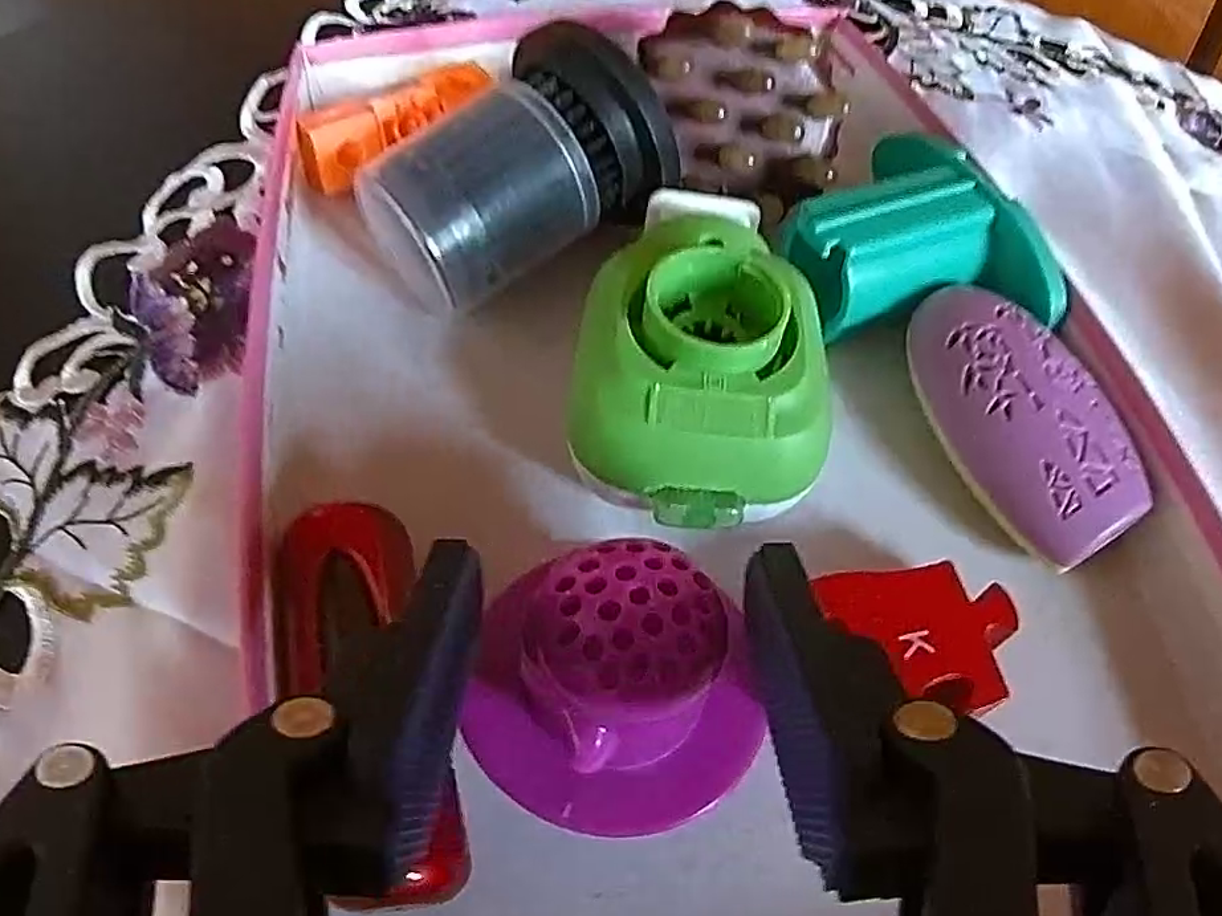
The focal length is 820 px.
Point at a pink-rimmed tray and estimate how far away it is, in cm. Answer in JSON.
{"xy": [1102, 682], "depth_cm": 14.3}
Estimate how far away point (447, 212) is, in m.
0.17
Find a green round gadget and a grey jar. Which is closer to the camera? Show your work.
Green round gadget: at (693, 378), depth ≈ 14.5 cm
Grey jar: at (481, 206), depth ≈ 17.0 cm
Depths: 14.5 < 17.0
Answer: green round gadget
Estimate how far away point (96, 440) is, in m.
0.17
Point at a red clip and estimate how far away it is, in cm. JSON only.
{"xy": [338, 590], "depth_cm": 12.7}
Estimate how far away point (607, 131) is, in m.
0.18
